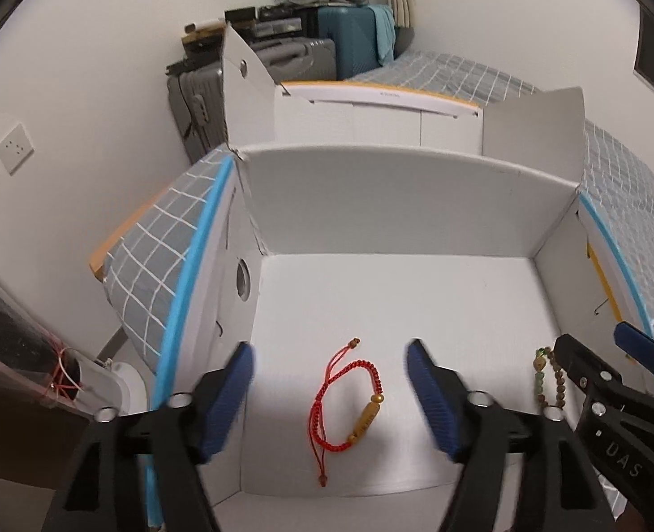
<question>Say the depth of point 280,129.
a) 75.3 centimeters
b) 38.1 centimeters</question>
<answer>b) 38.1 centimeters</answer>
<question>Give me the range from the camera to point 260,473.
a) 15.9 centimeters
b) 33.8 centimeters
c) 10.9 centimeters
d) 23.2 centimeters</question>
<answer>a) 15.9 centimeters</answer>
<question>what depth is point 372,277 at
a) 13.4 centimeters
b) 26.1 centimeters</question>
<answer>b) 26.1 centimeters</answer>
<question>How far away does point 268,316 sit from the point where this was shot?
a) 23.8 centimeters
b) 11.4 centimeters
c) 5.4 centimeters</question>
<answer>a) 23.8 centimeters</answer>
<question>Point 217,187 is how far from the camera?
a) 8.4 centimeters
b) 15.9 centimeters</question>
<answer>b) 15.9 centimeters</answer>
<question>Which one is deeper in the image, point 142,191 or point 437,63?
a) point 142,191
b) point 437,63</question>
<answer>b) point 437,63</answer>
<question>Please compute the straight-line distance between point 268,316 and point 217,187.
a) 12.4 centimeters
b) 5.9 centimeters
c) 53.8 centimeters
d) 25.8 centimeters</question>
<answer>a) 12.4 centimeters</answer>
